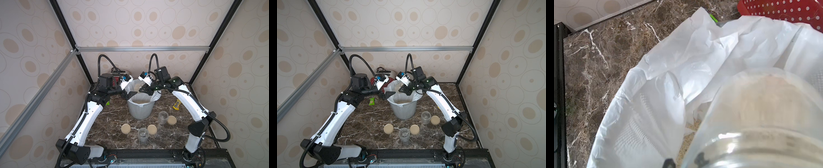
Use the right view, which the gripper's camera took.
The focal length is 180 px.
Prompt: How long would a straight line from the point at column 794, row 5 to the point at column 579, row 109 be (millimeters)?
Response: The Euclidean distance from the point at column 794, row 5 to the point at column 579, row 109 measures 559 millimeters.

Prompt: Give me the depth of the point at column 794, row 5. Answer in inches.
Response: The point at column 794, row 5 lies at roughly 13.7 inches from the camera.

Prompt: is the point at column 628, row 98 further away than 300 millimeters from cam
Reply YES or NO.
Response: NO

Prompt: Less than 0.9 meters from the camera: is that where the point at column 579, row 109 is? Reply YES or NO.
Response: YES

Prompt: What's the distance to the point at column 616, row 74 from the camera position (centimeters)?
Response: Measured from the camera, the point at column 616, row 74 is 52.0 centimeters away.

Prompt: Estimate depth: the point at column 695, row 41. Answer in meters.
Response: From the viewpoint of this photo, the point at column 695, row 41 is 0.177 meters away.

